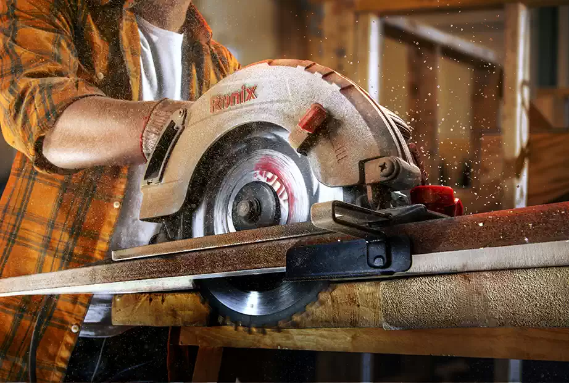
In this image, the depth of the spot at pixel [402, 117] is roughly 835 mm.
Between the circular saw at [274, 168] and the white t-shirt at [152, 88], the one closer to the camera is the circular saw.
The vector from the white t-shirt at [152, 88] to the circular saw at [274, 168] has a length of 227 mm.
Relative to the camera, the spot at pixel [262, 168] sits at a depth of 862 mm.
The scene depth at the spot at pixel [547, 17] is 773 mm.
The spot at pixel [324, 319] sits 792 mm from the camera.
